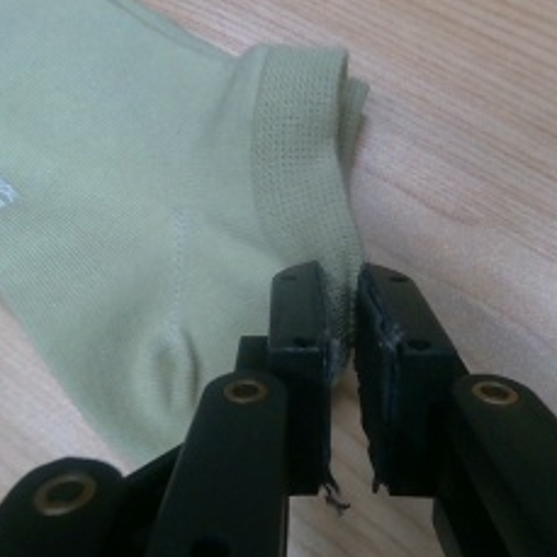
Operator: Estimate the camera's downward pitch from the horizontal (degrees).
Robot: 75°
